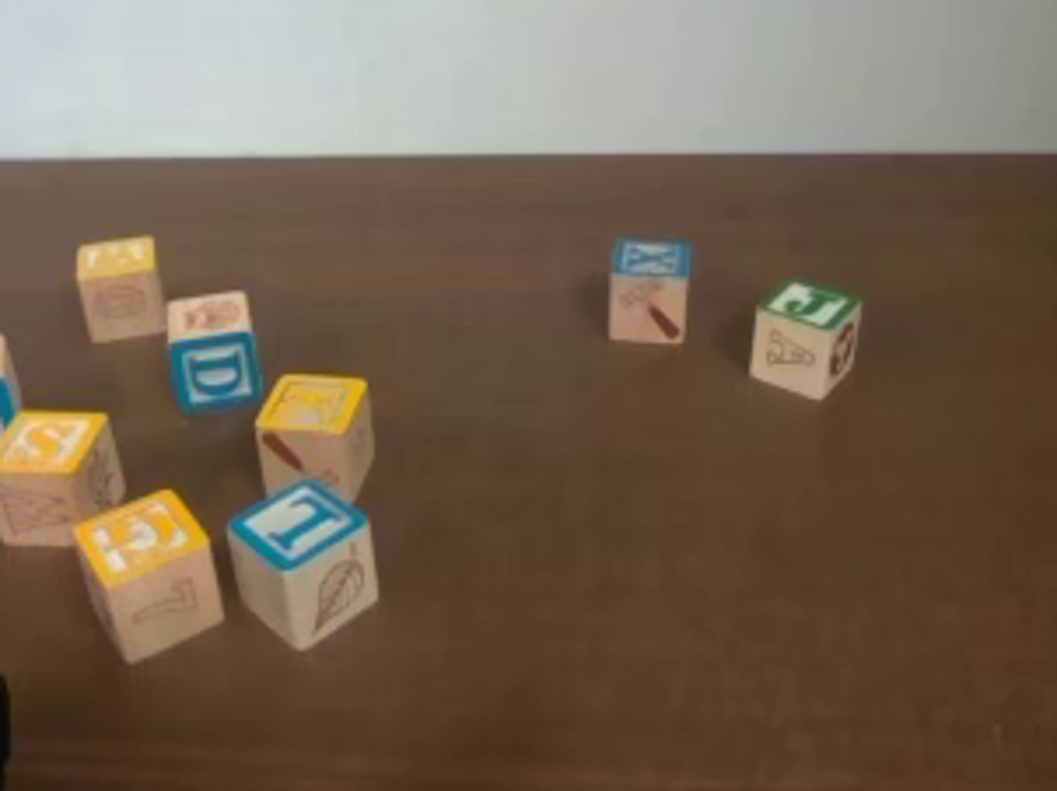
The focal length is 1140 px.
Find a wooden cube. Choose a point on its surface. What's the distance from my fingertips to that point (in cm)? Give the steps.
Where the fingertips would meet: at (523, 703), depth ≈ 9.5 cm
Wooden cube: at (306, 572), depth ≈ 31.3 cm
Ahead = object depth - fingertip depth = 31.3 - 9.5 = 21.8 cm
Right of the fingertips ≈ -6.0 cm
Down from the fingertips ≈ 4.4 cm
Total distance = √(ahead² + right² + down²) = √(21.8² + (-6.0)² + 4.4²) = 23.0 cm
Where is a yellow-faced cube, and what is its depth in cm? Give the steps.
Location: (50, 463)
Edge pixels: (52, 414), (52, 544)
Apparent size = 544 - 414 = 130 px
Actual size ≈ 4.1 cm
Distance = focal length × actual size / apparent size = 1140 × 4.1 / 130 = 36.0 cm
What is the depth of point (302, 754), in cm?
29.4
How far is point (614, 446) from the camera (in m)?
0.405
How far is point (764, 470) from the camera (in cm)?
39.2
